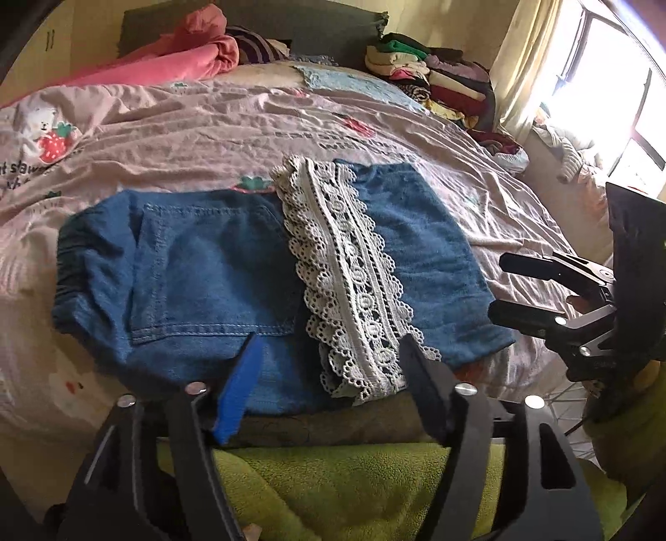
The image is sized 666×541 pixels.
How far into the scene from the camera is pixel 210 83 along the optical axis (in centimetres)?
45.0

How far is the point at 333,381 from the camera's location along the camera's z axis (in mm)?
141

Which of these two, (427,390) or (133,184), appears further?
(133,184)

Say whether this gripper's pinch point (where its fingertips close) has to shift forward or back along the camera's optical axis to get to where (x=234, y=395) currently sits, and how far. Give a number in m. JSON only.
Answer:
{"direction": "back", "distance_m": 0.055}

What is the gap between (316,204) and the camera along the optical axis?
18.9 centimetres

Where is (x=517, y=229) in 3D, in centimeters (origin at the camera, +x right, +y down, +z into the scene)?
(29.9, -7.2, 32.5)

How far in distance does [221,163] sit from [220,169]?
0.020 m

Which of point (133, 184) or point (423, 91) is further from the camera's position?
point (423, 91)

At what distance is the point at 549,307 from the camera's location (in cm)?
24.6

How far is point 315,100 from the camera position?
452 millimetres

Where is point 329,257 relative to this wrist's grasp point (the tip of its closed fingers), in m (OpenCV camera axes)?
(-0.001, -0.046, 0.037)

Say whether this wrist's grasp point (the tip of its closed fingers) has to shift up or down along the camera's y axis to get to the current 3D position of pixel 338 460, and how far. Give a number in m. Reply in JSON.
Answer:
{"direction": "down", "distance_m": 0.070}

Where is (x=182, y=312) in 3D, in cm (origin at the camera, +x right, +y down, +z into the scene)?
(-8.0, 2.1, 12.2)

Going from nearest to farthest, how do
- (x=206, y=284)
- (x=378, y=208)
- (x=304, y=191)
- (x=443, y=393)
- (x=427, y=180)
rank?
(x=443, y=393) → (x=206, y=284) → (x=304, y=191) → (x=378, y=208) → (x=427, y=180)

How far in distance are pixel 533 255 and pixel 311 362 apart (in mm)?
356

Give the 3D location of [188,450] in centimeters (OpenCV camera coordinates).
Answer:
(-3.5, 4.4, 4.5)

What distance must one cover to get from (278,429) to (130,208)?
0.176m

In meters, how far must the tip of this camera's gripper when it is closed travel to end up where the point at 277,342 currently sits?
0.034

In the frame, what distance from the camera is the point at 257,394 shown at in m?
0.121

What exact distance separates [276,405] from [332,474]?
5.0cm

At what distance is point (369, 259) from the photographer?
7.18 inches

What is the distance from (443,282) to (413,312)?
1.84 inches

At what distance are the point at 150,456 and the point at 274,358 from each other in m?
0.094

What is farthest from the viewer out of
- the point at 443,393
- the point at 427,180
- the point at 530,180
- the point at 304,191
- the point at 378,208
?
the point at 530,180

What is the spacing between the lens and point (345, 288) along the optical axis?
15.9 centimetres

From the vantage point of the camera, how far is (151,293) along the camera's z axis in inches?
4.74

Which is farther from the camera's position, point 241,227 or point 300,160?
point 300,160
